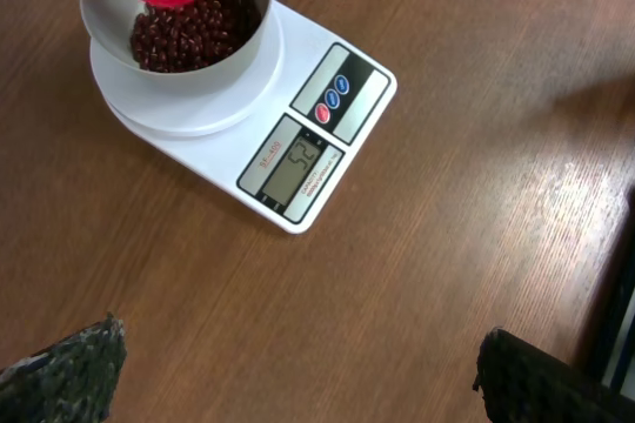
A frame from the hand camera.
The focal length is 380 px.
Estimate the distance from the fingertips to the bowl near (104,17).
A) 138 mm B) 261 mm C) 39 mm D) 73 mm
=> B
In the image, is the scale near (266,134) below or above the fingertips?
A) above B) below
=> A
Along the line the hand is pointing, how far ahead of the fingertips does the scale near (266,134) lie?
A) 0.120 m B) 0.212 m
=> B
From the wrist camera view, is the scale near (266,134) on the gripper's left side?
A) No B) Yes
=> B
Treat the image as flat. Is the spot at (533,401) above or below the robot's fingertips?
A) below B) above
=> A
